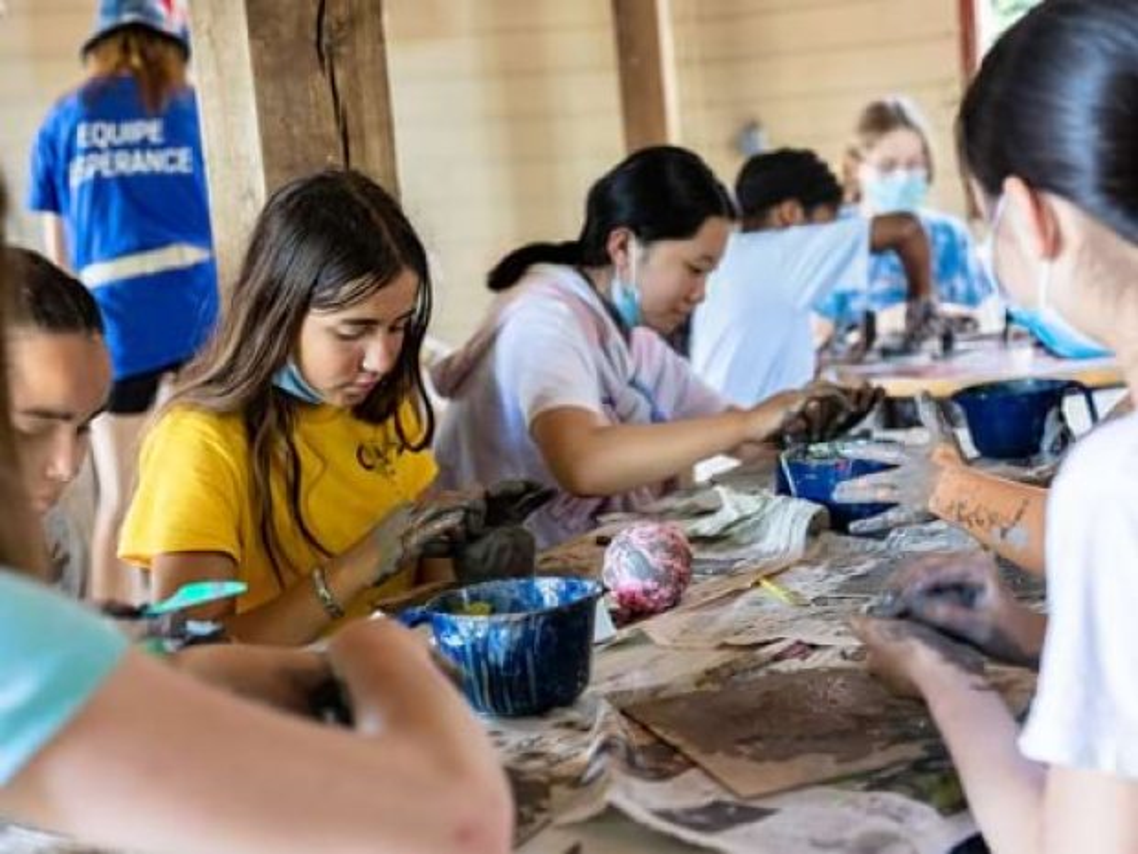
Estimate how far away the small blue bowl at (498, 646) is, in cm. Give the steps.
Edge pixels: (396, 616), (596, 616)
True span: about 16.4 cm
Apparent span = 596 - 396 = 200 px
Focal length: about 1500 px
Distance = focal length * true span / apparent span = 1500 * 16.4 / 200 = 123.0 cm
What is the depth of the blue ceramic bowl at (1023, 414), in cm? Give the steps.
Edge pixels: (966, 428), (1094, 402)
True span: about 19.0 cm
Apparent span = sqrt((1094 - 966)^2 + (428 - 402)^2) = 131 px
Distance = focal length * true span / apparent span = 1500 * 19.0 / 131 = 217.6 cm
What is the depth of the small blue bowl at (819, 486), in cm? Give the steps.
Edge pixels: (776, 468), (893, 505)
True span: about 15.5 cm
Apparent span = sqrt((893 - 776)^2 + (505 - 468)^2) = 123 px
Distance = focal length * true span / apparent span = 1500 * 15.5 / 123 = 189.0 cm
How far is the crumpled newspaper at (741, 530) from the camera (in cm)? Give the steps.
Edge pixels: (685, 535), (827, 512)
True span: about 17.5 cm
Apparent span = sqrt((827 - 685)^2 + (535 - 512)^2) = 144 px
Distance = focal length * true span / apparent span = 1500 * 17.5 / 144 = 182.3 cm
